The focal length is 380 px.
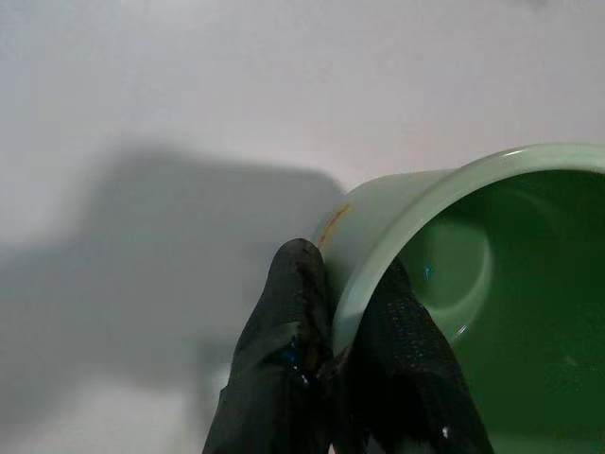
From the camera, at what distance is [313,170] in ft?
0.481

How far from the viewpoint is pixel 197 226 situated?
5.17 inches

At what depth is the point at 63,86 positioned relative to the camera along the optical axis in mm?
116

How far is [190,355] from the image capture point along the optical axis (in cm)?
13.3

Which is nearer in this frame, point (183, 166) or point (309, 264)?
point (309, 264)

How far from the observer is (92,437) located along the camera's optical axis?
0.406 ft

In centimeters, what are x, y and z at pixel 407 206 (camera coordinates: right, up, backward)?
(1.8, 0.3, -6.5)

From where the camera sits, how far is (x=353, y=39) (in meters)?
0.153

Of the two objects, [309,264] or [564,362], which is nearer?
[309,264]

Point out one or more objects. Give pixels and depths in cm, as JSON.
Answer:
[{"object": "green cup", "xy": [472, 255], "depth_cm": 14.3}]

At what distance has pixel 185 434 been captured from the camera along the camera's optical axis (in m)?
0.133

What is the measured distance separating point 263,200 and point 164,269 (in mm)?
41

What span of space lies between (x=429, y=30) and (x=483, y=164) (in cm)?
13.3

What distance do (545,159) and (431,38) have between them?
0.422 ft

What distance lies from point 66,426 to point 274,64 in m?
0.139

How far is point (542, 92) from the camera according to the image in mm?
206

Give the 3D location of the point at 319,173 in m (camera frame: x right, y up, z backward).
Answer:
(0.007, 0.019, -0.148)

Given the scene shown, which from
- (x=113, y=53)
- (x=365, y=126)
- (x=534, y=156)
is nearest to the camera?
(x=534, y=156)
